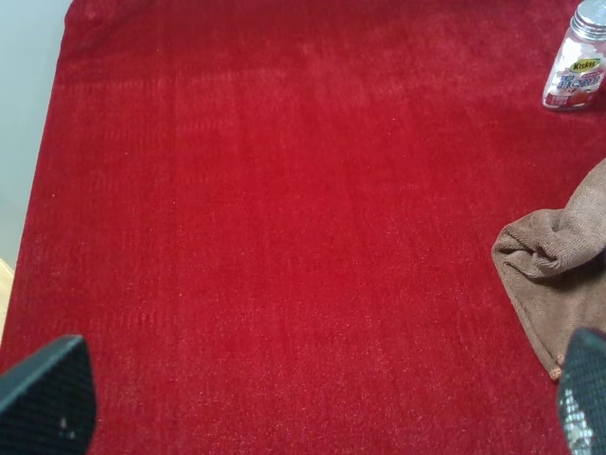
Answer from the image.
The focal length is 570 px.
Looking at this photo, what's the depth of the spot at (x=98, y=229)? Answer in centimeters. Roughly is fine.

The spot at (x=98, y=229) sits about 44 centimeters away.

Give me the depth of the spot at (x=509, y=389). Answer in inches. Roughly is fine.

The depth is 14 inches.

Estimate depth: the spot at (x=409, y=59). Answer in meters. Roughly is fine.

It's about 0.53 meters away.

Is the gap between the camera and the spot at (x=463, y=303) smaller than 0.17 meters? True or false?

False

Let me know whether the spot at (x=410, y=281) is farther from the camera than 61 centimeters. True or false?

False

